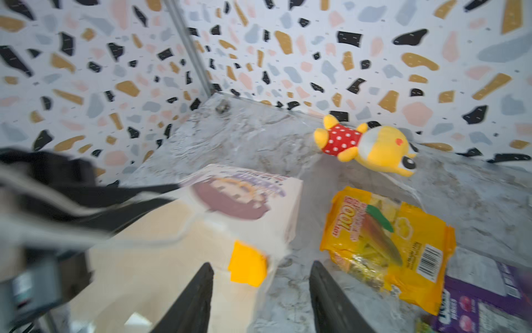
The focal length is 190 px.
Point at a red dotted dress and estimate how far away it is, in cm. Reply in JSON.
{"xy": [344, 138], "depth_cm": 42.3}
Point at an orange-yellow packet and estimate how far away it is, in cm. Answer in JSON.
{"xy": [396, 254], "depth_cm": 29.5}
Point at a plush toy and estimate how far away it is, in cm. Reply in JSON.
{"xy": [377, 144], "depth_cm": 37.2}
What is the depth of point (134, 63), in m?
0.556
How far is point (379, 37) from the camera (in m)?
0.369
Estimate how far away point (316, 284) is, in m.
0.083
